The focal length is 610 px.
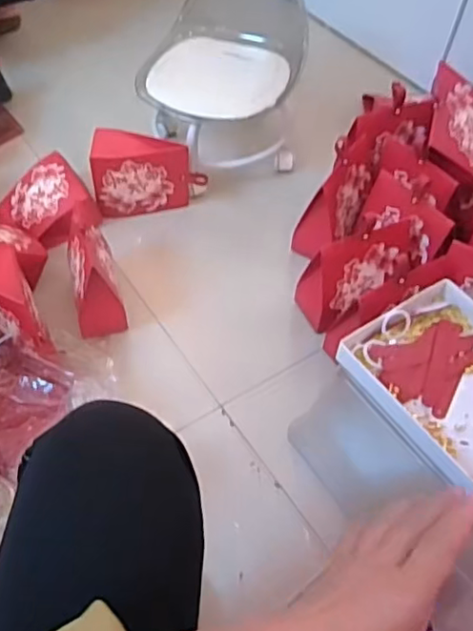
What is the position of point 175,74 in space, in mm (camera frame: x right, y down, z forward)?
(-116, -443, 1124)

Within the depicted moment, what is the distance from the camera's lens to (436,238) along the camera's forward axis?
3.231 feet

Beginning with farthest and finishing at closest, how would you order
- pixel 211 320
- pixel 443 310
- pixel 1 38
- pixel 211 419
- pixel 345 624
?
pixel 1 38 > pixel 211 320 > pixel 211 419 > pixel 443 310 > pixel 345 624

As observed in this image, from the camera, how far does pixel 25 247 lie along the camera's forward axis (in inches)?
38.89

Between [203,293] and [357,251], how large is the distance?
0.925ft

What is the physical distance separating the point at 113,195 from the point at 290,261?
0.350 metres

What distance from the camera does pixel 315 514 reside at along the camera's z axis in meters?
0.834

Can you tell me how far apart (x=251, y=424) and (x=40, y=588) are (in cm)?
51.2

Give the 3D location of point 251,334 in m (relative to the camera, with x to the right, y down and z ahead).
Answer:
(0.021, 0.033, 1.049)

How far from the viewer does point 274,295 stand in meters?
1.107

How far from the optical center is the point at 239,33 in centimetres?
113.2

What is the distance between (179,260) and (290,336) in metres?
0.249

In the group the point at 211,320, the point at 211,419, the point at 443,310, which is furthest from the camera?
the point at 211,320

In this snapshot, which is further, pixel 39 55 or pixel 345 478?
pixel 39 55

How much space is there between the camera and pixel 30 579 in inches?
17.41

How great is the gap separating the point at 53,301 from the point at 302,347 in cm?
43.4

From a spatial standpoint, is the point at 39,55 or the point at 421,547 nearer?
the point at 421,547

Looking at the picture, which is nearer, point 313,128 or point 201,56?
point 201,56

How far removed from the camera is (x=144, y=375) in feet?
3.116

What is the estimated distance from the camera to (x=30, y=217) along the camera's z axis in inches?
43.04

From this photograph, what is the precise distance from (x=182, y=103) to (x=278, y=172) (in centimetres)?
25.3

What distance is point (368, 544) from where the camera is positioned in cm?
40.2

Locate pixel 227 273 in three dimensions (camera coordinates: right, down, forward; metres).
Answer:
(-0.021, -0.077, 1.124)
